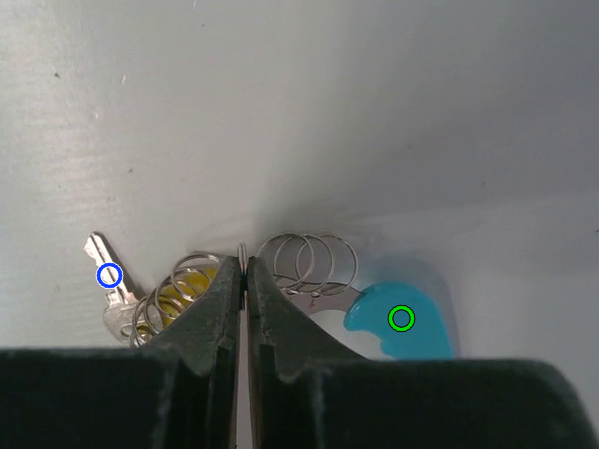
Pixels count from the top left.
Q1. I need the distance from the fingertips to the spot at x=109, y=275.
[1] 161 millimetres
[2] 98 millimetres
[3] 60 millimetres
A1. [3]

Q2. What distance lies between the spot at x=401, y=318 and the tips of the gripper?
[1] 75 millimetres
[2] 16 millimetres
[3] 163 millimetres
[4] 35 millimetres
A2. [1]

